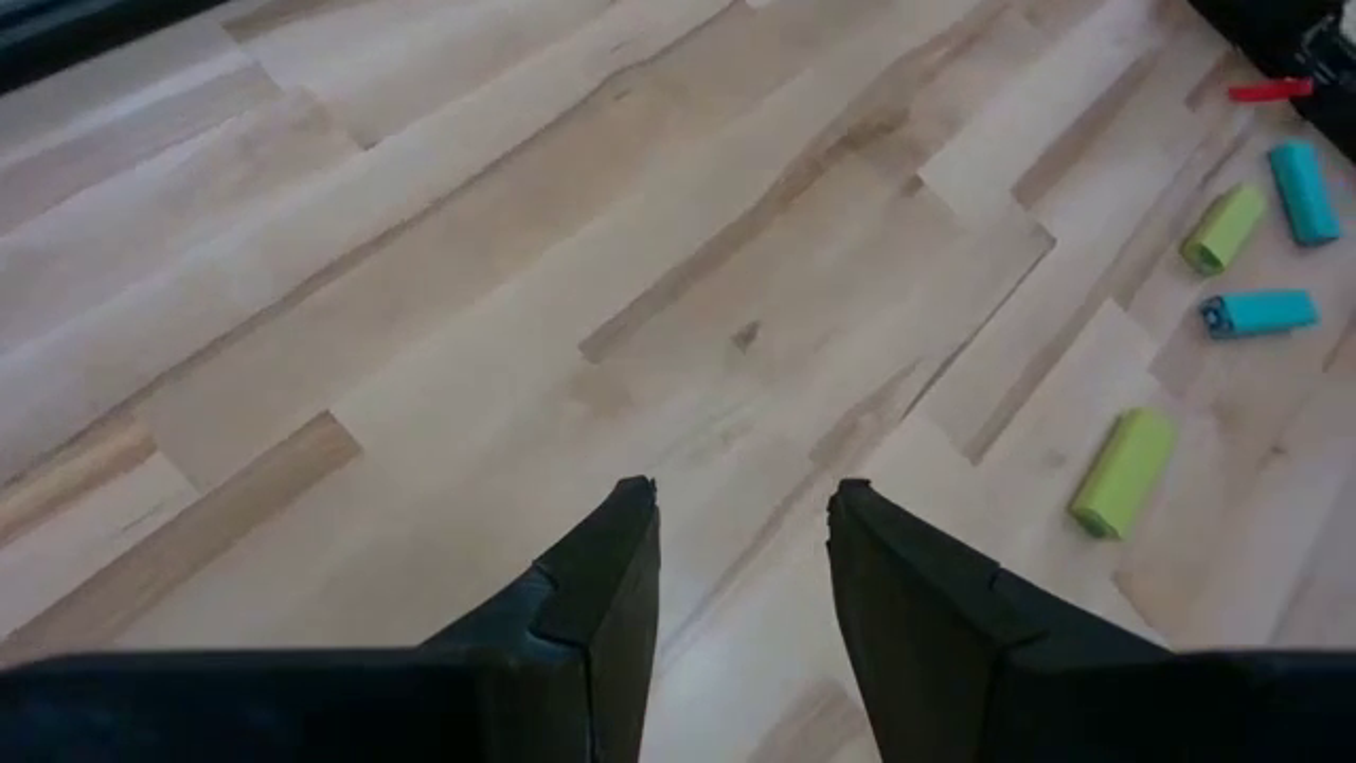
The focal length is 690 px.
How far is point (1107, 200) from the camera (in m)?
0.43
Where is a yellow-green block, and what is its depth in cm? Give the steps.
Pixel: (1117, 484)
Endpoints: (1099, 458), (1154, 489)
Apparent size = sqrt((1154 - 1099)^2 + (489 - 458)^2) = 63 px
True size ≈ 3.1 cm
Depth = focal length * true size / apparent size = 690 * 3.1 / 63 = 34.0 cm
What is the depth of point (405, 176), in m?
0.31
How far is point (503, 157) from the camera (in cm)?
33.0
